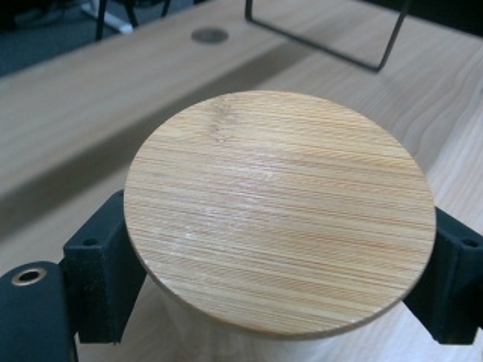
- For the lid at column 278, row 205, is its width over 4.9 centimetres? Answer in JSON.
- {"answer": true}
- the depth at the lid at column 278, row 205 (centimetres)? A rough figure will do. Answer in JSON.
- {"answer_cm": 8}
